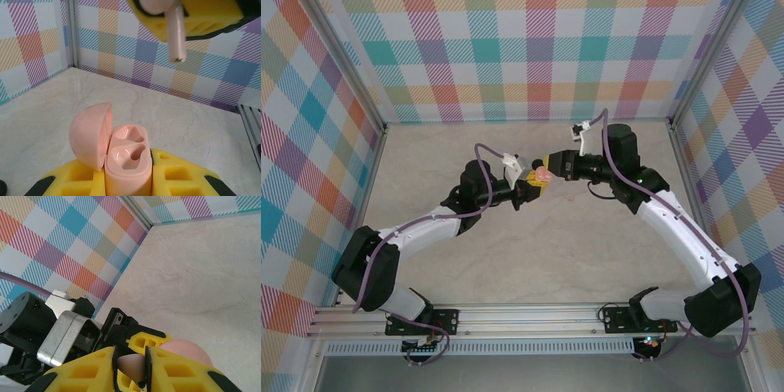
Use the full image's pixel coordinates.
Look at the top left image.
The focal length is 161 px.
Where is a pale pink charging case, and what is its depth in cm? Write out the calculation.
Pixel: (127, 157)
Edges: (77, 157), (149, 145)
Span in pixels = √((149 - 77)² + (157 - 145)²) = 73 px
Physical span ≈ 3.3 cm
Depth = focal length × physical span / span in pixels = 161 × 3.3 / 73 = 7.3 cm
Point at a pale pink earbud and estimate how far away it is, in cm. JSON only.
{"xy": [176, 36], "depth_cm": 5.5}
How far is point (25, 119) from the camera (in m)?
0.435
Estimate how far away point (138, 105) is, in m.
0.543
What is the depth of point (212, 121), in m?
0.513
